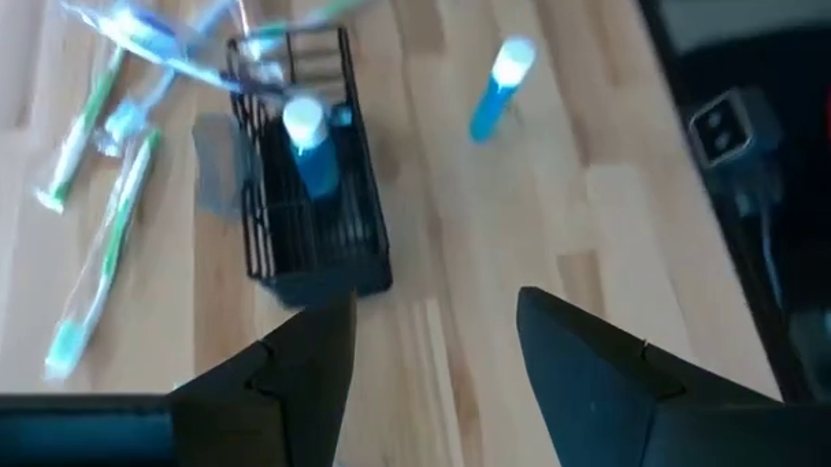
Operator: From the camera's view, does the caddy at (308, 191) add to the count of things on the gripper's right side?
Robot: no
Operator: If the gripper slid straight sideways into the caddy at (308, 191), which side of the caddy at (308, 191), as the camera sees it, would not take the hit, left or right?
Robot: left
